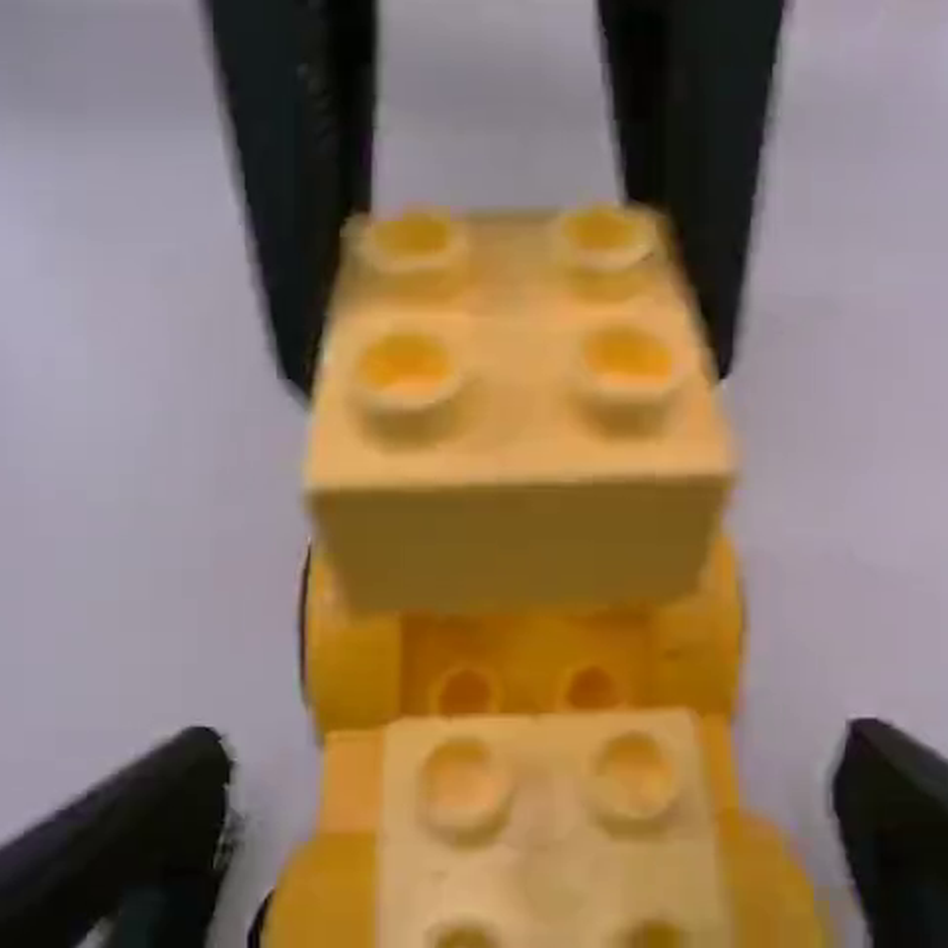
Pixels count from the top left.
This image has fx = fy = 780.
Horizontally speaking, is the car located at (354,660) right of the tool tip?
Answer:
no
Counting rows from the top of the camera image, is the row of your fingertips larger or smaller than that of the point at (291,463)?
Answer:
larger
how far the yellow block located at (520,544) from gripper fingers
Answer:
4.4 centimeters
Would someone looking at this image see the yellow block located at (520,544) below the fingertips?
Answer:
no
